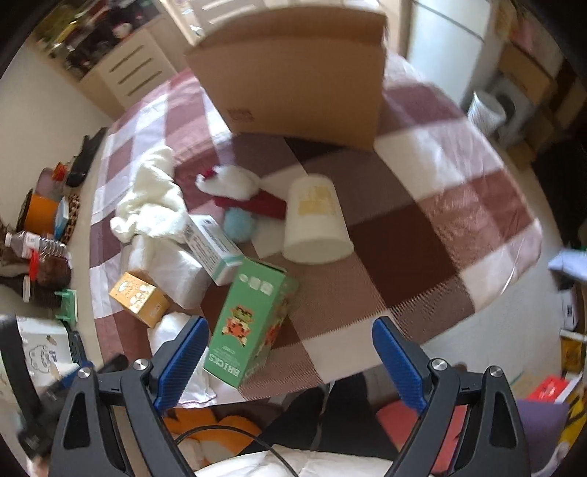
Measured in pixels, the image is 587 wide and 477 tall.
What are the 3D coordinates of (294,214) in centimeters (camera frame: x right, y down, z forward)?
(0.5, -3.9, 21.7)

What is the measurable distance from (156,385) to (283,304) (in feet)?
0.501

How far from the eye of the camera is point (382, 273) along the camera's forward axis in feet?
0.784

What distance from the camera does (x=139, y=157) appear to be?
0.378 metres

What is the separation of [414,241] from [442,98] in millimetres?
310

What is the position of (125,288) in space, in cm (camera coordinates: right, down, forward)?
(-23.0, 4.9, 25.4)

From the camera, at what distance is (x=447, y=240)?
0.229m

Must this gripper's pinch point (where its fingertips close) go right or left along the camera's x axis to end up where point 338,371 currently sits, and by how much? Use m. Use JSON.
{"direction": "right", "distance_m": 0.054}

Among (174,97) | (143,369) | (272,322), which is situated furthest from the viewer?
(174,97)

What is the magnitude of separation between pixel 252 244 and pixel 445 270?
0.793ft

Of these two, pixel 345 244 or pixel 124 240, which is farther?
pixel 124 240

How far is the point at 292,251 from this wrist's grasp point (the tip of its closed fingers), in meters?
0.099

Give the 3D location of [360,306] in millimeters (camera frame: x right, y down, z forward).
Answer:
(79, 58, 236)

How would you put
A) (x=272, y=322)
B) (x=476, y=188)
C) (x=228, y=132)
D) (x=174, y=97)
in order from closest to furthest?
(x=272, y=322) → (x=476, y=188) → (x=228, y=132) → (x=174, y=97)

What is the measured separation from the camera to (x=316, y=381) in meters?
0.226

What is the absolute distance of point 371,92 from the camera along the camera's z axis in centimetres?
18.1

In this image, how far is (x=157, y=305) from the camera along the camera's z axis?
0.259 m

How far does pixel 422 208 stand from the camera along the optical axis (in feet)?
0.799

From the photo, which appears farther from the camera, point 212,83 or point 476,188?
point 476,188

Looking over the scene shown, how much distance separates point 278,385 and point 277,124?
1.082 ft

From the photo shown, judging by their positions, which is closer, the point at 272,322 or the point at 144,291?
the point at 272,322

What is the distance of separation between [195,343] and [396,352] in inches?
3.60

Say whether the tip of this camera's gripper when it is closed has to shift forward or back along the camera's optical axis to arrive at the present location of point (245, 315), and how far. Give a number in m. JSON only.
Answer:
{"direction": "forward", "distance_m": 0.047}

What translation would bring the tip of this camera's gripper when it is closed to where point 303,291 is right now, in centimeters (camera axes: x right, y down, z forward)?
(1.6, 0.5, 12.4)

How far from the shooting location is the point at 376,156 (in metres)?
0.271

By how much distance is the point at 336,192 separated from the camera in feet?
0.887

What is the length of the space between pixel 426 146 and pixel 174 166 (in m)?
0.412
